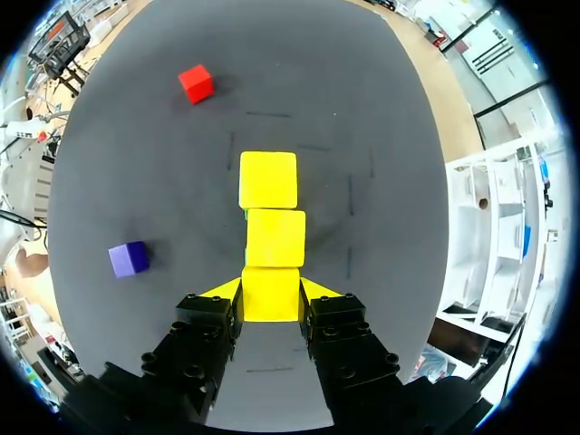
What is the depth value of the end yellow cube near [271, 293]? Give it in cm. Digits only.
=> 9.1
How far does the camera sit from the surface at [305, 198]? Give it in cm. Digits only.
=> 19.0
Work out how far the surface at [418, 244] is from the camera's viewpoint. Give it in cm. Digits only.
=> 20.7
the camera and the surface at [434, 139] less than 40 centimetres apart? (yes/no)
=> Yes.
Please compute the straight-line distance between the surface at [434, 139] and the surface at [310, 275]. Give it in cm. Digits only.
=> 30.1
